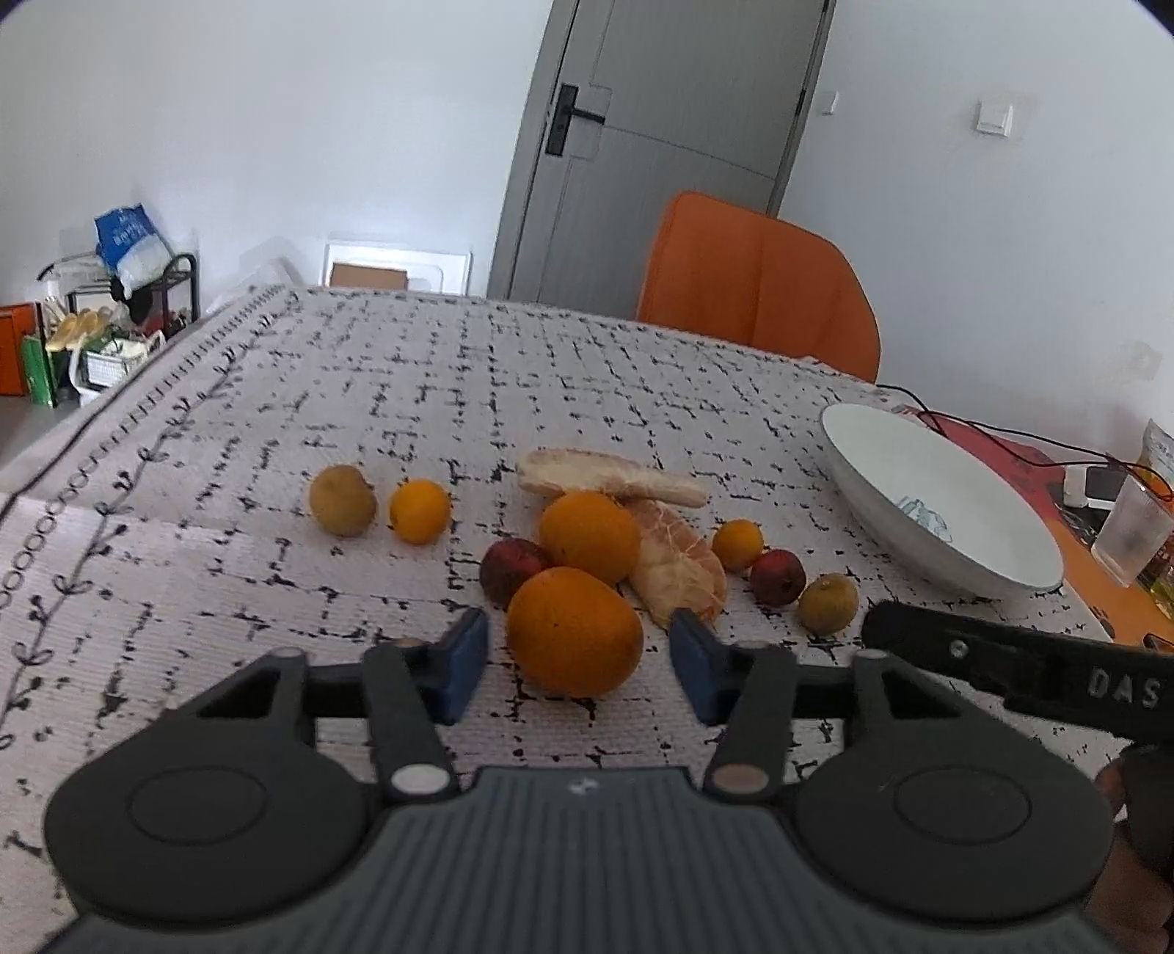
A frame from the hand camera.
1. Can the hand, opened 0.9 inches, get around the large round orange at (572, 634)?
No
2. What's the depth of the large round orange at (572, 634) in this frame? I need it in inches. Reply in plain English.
Relative to the camera, the large round orange at (572, 634) sits at a depth of 6.0 inches.
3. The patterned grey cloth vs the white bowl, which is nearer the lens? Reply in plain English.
Between the patterned grey cloth and the white bowl, the one more in the foreground is the patterned grey cloth.
